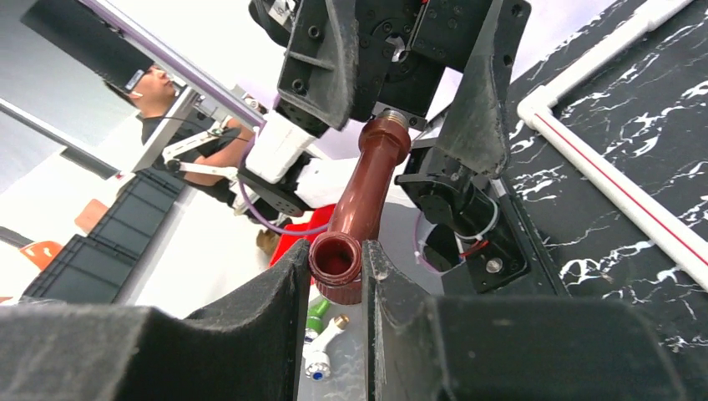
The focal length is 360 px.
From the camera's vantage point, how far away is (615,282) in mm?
323

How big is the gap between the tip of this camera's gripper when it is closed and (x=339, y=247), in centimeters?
1.5

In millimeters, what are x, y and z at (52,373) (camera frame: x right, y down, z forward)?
(-25, 14, 30)

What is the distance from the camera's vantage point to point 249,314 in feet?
0.238

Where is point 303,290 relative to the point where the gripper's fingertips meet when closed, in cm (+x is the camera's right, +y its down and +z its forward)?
(-0.9, 1.1, -3.0)

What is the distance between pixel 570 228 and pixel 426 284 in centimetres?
19.5

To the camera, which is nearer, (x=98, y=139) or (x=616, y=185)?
(x=616, y=185)

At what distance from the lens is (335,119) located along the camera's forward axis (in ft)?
0.512

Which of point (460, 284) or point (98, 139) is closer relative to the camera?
point (460, 284)

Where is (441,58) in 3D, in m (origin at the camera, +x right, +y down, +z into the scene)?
(0.054, -0.090, 0.223)

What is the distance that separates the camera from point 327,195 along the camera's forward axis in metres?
0.521

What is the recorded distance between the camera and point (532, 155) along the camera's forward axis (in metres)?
0.484

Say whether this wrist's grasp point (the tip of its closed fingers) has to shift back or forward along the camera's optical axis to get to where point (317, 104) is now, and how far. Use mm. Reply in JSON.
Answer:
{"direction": "forward", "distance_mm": 36}

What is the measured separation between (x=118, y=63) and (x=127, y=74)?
0.026 m

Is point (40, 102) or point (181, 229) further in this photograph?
point (40, 102)

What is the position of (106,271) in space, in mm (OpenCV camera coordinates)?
(-1318, 354, 1903)

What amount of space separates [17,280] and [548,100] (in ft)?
7.838

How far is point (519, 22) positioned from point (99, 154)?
3043 mm

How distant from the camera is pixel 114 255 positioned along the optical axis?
6.475 feet

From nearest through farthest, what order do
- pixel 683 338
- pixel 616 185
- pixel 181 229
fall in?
pixel 683 338 → pixel 616 185 → pixel 181 229

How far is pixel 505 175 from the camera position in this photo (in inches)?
19.69

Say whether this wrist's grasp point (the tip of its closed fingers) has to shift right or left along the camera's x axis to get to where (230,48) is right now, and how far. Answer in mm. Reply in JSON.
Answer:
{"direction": "left", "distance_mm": 210}

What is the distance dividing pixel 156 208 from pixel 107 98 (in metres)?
1.209

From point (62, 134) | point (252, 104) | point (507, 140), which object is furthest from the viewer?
point (62, 134)

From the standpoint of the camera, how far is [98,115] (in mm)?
2703

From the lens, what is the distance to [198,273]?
2218 mm

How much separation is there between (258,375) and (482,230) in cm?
42.4
